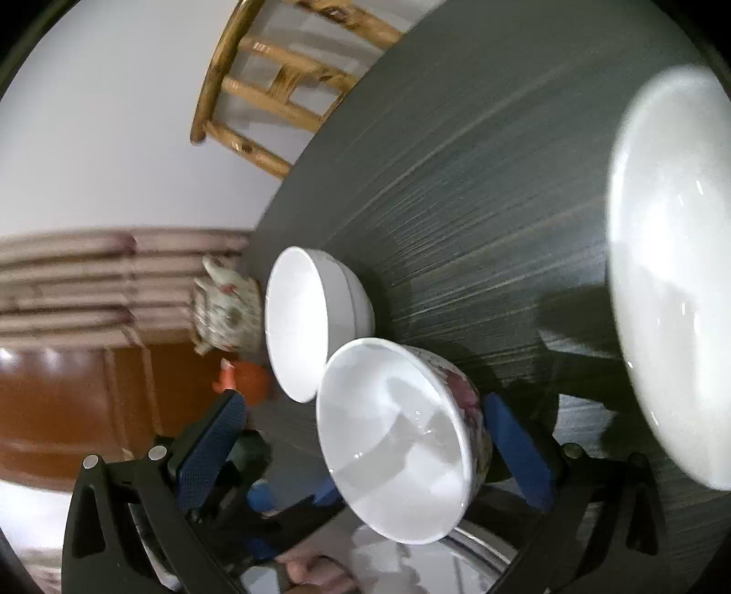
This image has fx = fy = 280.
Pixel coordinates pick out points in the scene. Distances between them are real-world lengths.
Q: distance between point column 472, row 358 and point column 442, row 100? 18.1 centimetres or so.
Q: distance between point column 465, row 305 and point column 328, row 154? 23.7 centimetres or so.
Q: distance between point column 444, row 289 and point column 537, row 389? 8.3 centimetres or so.
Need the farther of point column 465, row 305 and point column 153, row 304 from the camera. point column 153, row 304
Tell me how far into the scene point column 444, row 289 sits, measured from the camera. About 17.2 centimetres.
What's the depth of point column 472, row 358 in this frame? Looks like 15.6 centimetres.
